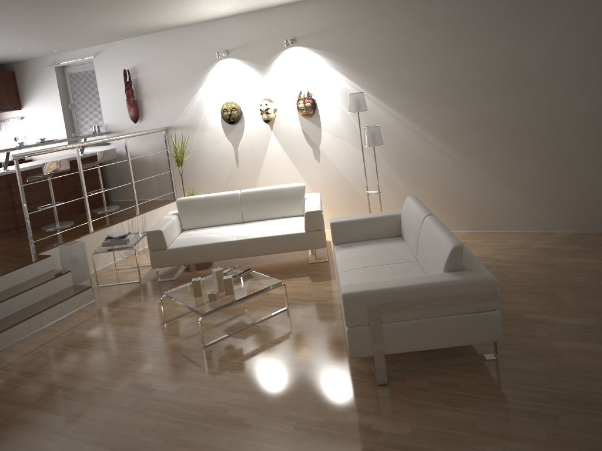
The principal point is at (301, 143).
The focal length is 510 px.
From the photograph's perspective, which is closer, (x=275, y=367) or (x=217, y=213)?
(x=275, y=367)

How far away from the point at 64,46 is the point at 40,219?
243 centimetres

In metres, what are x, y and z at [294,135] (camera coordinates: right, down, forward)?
(-0.08, -0.10, 6.38)

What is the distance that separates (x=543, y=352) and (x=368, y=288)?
118 cm

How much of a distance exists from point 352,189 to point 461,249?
3.09 metres

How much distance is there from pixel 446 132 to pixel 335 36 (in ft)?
5.45

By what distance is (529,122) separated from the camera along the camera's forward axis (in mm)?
5198

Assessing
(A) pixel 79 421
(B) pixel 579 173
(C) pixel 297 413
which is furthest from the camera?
(B) pixel 579 173

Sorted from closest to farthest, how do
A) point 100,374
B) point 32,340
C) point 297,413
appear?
point 297,413 < point 100,374 < point 32,340

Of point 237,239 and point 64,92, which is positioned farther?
point 64,92

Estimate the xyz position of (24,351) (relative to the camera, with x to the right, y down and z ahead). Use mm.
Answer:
(-2194, 1657, 4092)

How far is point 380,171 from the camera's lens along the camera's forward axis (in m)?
5.96

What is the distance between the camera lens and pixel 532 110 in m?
5.17

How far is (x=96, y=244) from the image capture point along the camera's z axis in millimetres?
6014

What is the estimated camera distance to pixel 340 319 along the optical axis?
3928mm

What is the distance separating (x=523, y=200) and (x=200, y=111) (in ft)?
13.6

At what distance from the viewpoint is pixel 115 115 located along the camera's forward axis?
762 centimetres

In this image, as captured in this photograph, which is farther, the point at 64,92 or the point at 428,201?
the point at 64,92

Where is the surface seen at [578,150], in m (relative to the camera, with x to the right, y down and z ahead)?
(2.72, 0.07, 5.05)

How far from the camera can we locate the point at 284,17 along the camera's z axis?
6197mm

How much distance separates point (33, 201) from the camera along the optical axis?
6723 mm

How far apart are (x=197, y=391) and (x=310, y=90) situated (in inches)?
149

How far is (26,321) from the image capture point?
14.4 ft
